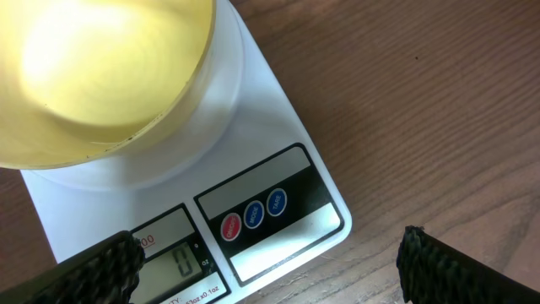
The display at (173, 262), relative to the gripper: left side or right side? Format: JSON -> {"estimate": "left"}
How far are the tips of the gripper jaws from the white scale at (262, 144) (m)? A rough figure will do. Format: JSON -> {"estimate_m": 0.07}
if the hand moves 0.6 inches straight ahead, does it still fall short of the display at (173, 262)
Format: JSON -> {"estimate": true}
